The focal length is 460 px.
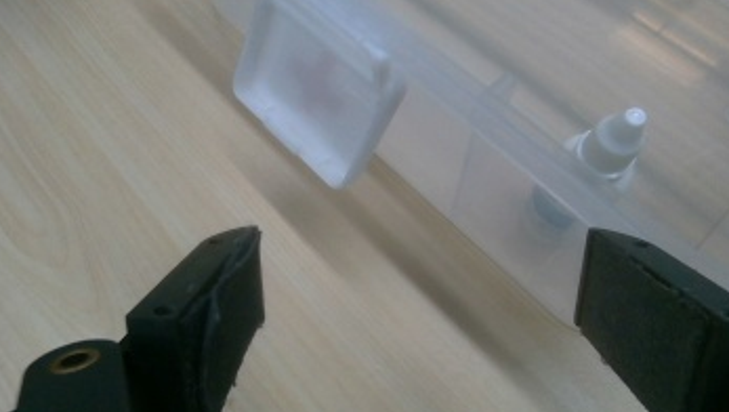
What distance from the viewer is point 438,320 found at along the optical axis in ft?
0.663

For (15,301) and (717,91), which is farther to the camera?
(717,91)

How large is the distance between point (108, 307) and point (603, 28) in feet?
0.983

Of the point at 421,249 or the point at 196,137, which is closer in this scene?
the point at 421,249

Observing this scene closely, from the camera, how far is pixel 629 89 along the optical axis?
0.796 ft

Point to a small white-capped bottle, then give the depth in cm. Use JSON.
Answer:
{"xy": [610, 137], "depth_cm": 14.5}

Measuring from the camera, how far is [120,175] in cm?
24.2

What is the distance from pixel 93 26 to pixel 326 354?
0.792ft

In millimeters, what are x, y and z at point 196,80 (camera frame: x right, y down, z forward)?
(-94, -70, 262)

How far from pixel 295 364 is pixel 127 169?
13.7 cm

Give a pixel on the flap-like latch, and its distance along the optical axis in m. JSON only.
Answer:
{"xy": [320, 97], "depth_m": 0.170}

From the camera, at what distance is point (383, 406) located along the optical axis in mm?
190

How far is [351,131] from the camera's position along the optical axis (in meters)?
0.162

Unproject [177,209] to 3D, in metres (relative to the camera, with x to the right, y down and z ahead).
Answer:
(-0.094, 0.002, 0.232)

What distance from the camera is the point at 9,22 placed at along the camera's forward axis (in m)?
0.287

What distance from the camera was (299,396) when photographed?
19.4cm

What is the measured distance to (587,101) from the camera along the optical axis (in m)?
0.241

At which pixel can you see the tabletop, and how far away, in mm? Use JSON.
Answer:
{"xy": [91, 150], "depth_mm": 249}

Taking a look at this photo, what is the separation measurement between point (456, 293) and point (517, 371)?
0.042 m

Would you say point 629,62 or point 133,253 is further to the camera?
point 629,62
